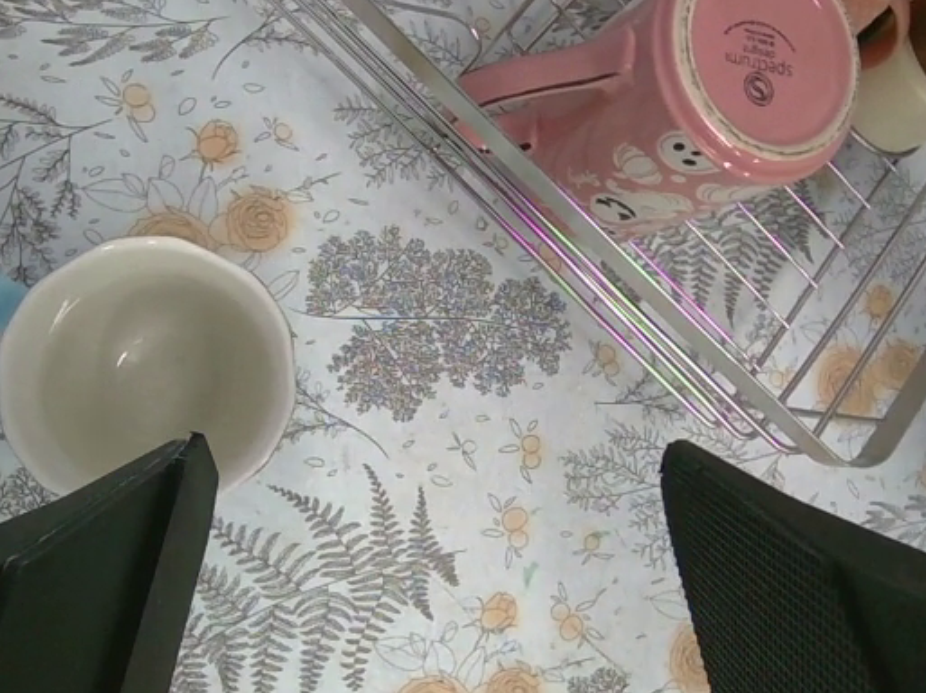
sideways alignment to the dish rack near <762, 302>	Right 17.6 cm
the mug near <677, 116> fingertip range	15.9 cm
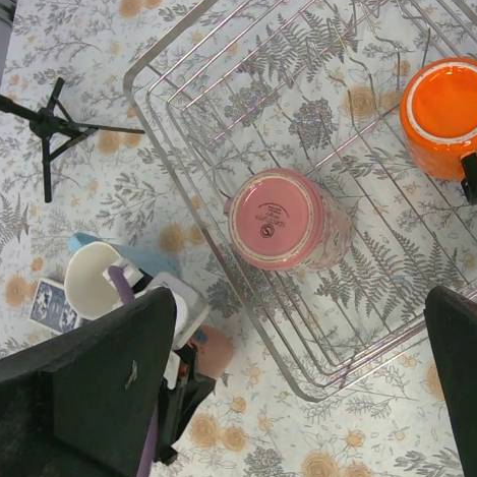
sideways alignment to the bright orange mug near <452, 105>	Right 12.3 cm
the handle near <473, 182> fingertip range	27.4 cm
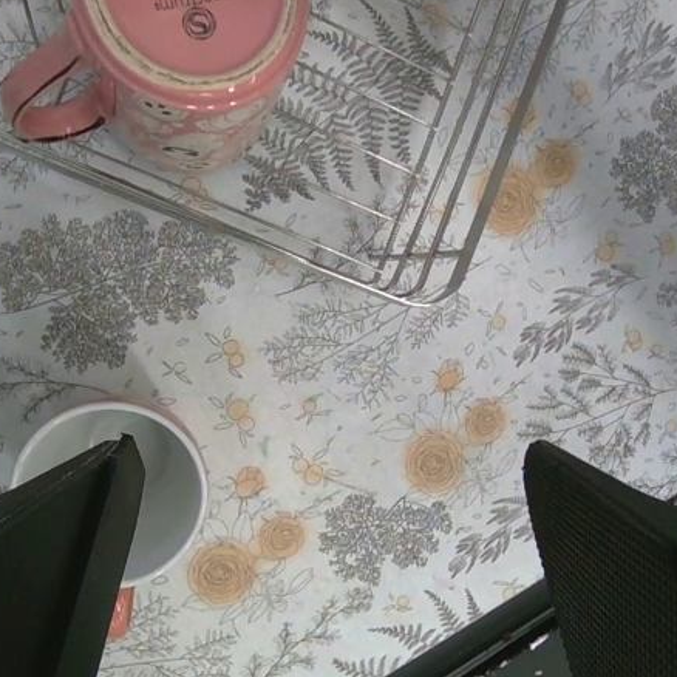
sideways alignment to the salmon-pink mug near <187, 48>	Left 5.3 cm
